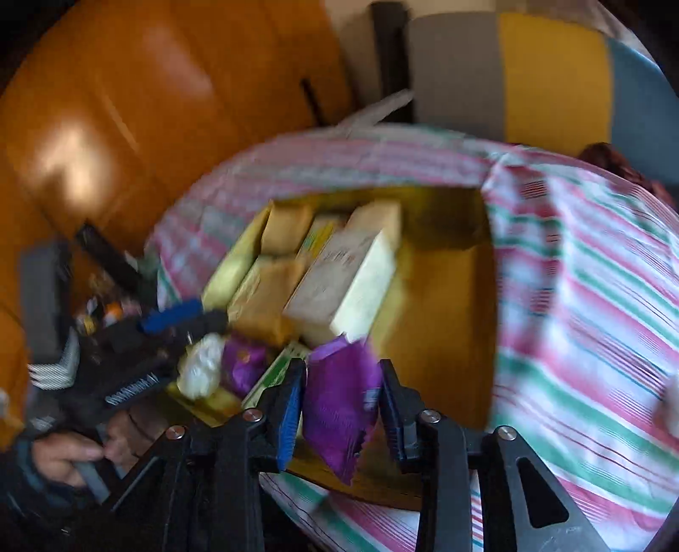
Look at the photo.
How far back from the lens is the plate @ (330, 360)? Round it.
Plate not found.

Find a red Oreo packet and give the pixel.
No red Oreo packet in this image.

